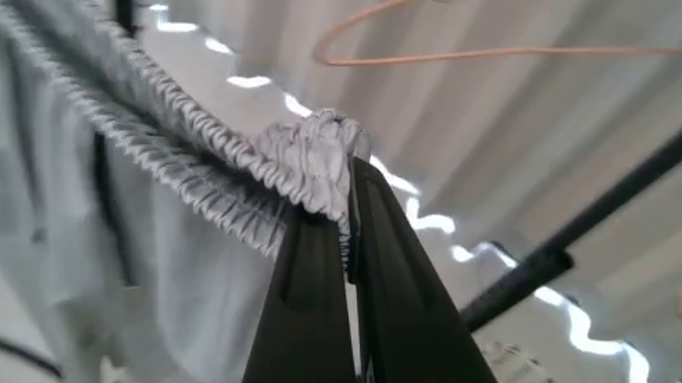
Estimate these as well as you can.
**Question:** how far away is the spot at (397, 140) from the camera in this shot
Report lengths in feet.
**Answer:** 4.6

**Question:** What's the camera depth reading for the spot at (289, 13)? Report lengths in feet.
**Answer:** 4.5

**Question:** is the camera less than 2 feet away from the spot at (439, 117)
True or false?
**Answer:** False.

